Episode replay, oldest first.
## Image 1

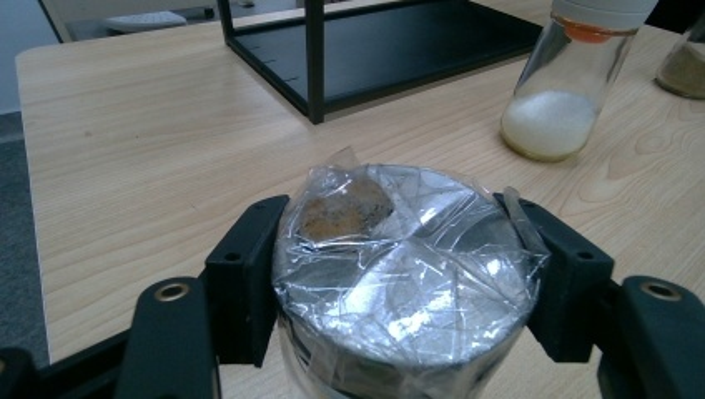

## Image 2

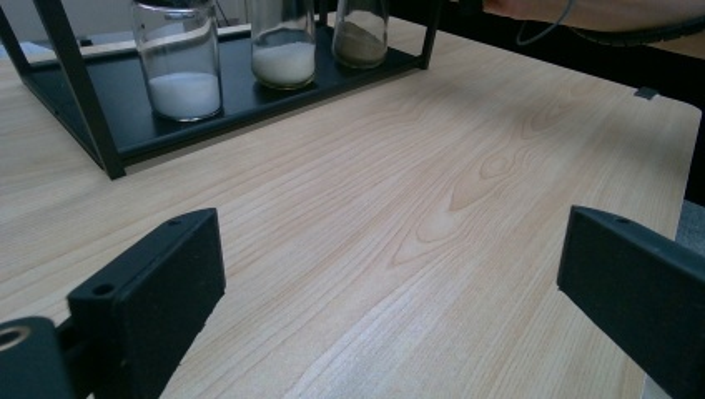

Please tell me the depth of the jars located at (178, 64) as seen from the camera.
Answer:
Roughly 0.289 metres
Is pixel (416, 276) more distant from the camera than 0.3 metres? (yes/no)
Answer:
No
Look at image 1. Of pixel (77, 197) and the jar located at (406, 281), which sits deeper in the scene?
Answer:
Pixel (77, 197)
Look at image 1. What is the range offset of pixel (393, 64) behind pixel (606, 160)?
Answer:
Roughly 0.084 metres
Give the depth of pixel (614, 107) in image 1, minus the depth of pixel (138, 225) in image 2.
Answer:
0.212 metres
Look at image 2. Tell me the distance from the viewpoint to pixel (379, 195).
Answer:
Roughly 0.282 metres
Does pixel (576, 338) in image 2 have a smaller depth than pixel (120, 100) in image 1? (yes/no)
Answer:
Yes
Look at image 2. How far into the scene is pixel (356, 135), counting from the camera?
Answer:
Roughly 0.358 metres
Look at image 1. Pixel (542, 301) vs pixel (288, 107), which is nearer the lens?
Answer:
Pixel (542, 301)
